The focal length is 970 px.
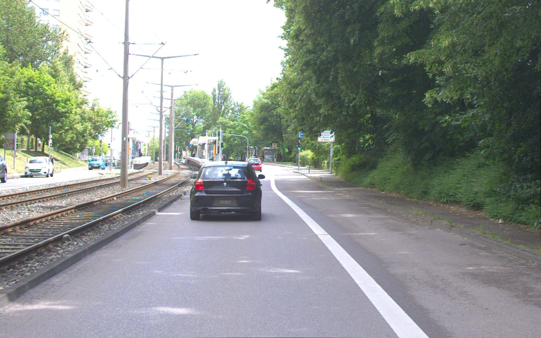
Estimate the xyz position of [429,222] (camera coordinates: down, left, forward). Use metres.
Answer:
(1.34, -3.78, 22.75)

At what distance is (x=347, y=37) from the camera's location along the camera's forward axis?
3332cm

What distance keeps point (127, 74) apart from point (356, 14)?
1957 centimetres

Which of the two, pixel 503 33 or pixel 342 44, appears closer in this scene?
pixel 503 33

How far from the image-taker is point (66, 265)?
41.2 feet

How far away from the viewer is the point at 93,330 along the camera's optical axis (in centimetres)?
839

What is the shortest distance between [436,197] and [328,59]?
6.00m

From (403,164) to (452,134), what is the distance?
31.2ft

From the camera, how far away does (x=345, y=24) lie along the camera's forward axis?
3253 cm

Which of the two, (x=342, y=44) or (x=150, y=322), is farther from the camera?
(x=342, y=44)

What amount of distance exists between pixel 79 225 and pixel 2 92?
4442 centimetres

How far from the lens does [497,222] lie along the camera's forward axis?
20710 mm

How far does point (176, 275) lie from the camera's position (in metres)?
12.4

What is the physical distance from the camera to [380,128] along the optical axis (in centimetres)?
5595

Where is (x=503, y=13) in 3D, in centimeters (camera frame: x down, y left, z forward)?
(-278, -430, 1769)

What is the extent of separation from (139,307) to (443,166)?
23542 mm

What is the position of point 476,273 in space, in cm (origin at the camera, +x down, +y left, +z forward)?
(143, -277, 1290)

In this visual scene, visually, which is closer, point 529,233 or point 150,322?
point 150,322

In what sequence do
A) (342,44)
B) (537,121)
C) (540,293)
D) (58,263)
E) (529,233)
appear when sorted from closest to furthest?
(540,293)
(58,263)
(529,233)
(537,121)
(342,44)

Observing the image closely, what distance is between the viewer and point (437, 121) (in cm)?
2985

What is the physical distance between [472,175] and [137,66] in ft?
82.4

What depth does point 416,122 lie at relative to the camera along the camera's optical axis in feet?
117

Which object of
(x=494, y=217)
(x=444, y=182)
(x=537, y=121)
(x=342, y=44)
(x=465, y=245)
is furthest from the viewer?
(x=342, y=44)
